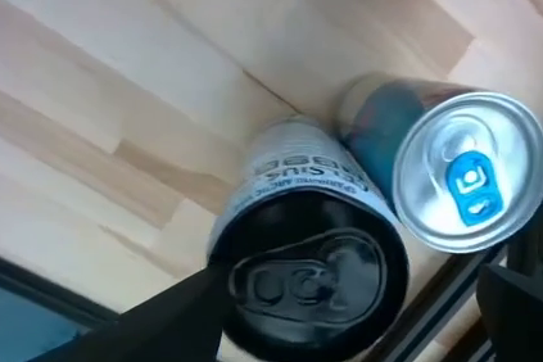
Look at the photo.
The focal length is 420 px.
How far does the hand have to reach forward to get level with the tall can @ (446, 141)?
About 1.2 in, forward only.
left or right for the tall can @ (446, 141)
My answer: right.
